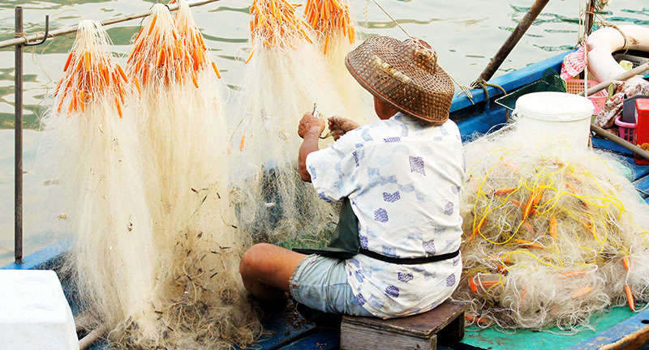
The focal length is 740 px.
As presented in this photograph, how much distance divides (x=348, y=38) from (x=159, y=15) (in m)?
1.34

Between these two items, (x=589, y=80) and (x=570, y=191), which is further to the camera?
(x=589, y=80)

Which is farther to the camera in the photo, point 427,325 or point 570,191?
point 570,191

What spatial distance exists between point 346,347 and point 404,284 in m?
0.40

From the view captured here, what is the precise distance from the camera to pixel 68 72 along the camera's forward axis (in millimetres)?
3184

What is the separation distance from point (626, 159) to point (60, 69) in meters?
6.04

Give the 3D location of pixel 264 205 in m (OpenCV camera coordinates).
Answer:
(-0.33, 0.17, 4.07)

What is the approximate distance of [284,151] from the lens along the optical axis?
404cm

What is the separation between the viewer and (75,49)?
3.17 metres

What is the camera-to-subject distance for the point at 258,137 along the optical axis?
396 centimetres

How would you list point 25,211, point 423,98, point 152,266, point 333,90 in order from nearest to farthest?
1. point 423,98
2. point 152,266
3. point 333,90
4. point 25,211

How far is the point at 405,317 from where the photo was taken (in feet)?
9.96

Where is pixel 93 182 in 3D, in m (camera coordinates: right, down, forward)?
(-1.00, 0.03, 3.20)

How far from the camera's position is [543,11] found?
1144 cm

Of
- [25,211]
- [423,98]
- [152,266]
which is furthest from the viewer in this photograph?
[25,211]

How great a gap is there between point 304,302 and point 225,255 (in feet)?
1.91

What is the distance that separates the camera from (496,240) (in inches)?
145

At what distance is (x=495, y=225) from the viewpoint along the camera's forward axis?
371 centimetres

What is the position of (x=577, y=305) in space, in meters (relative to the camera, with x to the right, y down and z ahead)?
(1.16, 0.60, 3.38)

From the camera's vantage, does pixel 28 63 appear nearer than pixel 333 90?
No

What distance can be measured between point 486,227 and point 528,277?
18.3 inches

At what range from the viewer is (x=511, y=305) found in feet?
10.9

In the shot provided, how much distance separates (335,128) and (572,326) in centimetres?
141
